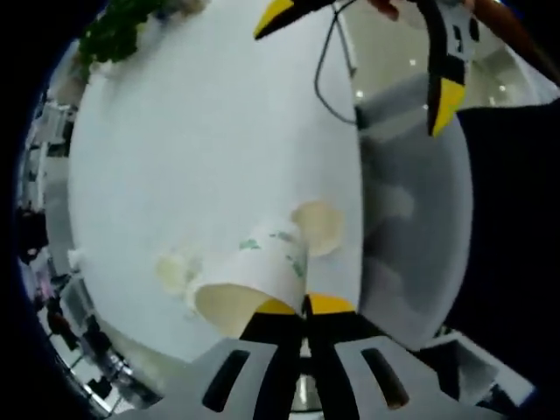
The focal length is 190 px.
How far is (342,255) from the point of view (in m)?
0.331

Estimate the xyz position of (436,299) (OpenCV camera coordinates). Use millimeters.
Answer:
(260, 159, 255)

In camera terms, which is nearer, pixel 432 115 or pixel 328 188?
pixel 432 115

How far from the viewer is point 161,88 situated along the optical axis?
0.887 feet

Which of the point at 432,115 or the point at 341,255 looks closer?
the point at 432,115

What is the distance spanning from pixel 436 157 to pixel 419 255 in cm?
17.8

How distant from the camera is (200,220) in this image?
0.308 m

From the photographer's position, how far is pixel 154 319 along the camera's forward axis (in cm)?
36.1

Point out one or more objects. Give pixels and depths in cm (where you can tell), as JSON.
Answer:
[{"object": "blurred group", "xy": [171, 271]}, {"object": "paper cup", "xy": [252, 282]}, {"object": "table", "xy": [210, 131], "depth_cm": 28.6}]

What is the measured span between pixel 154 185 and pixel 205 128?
16.3 cm

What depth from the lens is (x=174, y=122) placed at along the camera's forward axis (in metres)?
0.283

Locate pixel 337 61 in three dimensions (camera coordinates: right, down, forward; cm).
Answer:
(7.9, -31.1, 27.8)

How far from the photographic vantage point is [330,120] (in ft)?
0.936

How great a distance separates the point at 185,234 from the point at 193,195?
8.2cm

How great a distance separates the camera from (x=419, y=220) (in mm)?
288

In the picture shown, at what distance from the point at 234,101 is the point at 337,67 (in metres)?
0.212

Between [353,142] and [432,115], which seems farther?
[353,142]

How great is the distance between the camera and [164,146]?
29.0 centimetres
